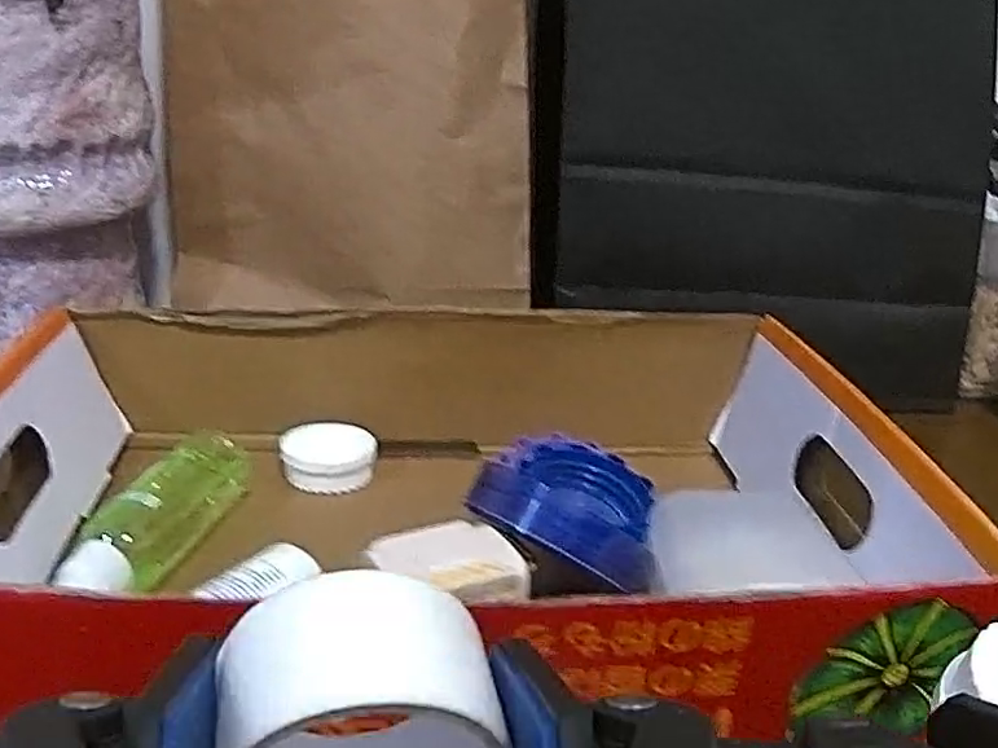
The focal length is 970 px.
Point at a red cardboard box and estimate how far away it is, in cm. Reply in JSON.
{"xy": [110, 659], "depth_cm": 22.7}
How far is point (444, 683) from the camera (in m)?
0.127
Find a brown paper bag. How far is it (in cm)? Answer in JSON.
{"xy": [343, 102], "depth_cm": 50.4}
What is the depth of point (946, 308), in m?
0.479
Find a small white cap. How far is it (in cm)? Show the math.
Pixel: (326, 454)
Opposite edges: (280, 458), (377, 458)
Span in the image = 377 - 280 = 97 px
Physical span ≈ 4.2 cm
Depth = focal length * physical span / span in the image = 970 * 4.2 / 97 = 42.0 cm
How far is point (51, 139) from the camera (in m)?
0.459
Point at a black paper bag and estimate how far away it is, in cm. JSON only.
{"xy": [770, 77], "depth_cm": 44.5}
